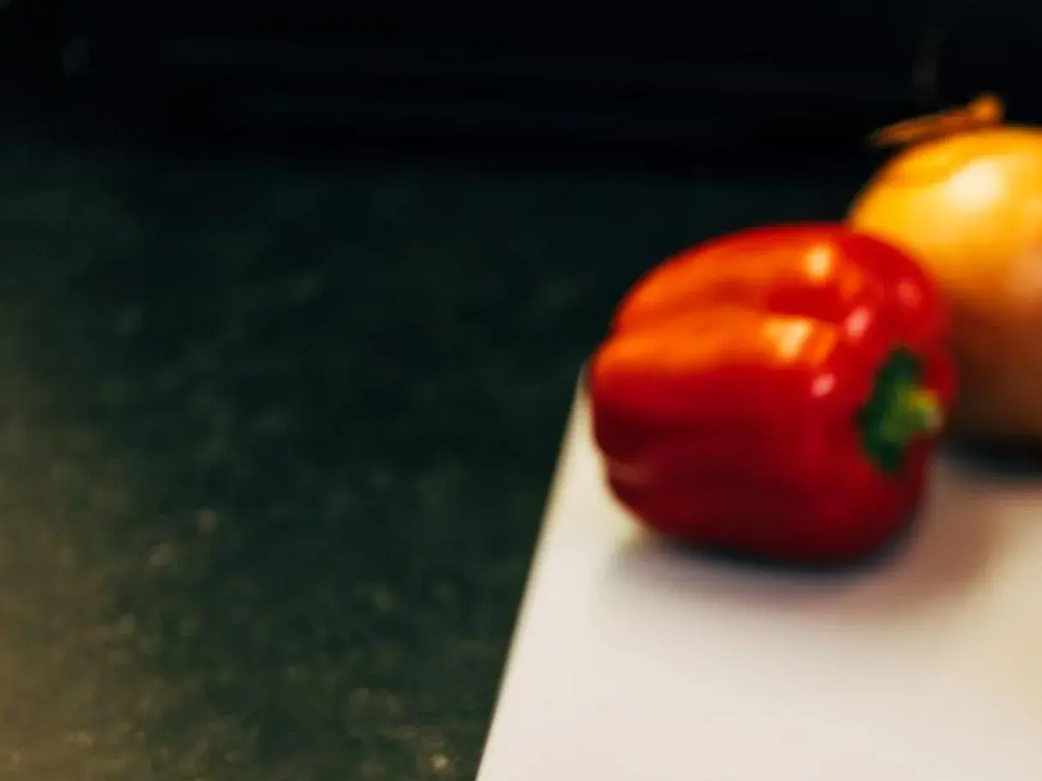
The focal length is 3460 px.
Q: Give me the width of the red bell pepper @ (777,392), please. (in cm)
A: It's about 8.5cm across.
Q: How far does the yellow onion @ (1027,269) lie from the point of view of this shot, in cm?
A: Approximately 86.3cm.
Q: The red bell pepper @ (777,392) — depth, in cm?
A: I'd estimate 84.6cm.
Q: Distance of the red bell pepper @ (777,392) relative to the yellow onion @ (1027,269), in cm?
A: My estimate is 7.1cm.
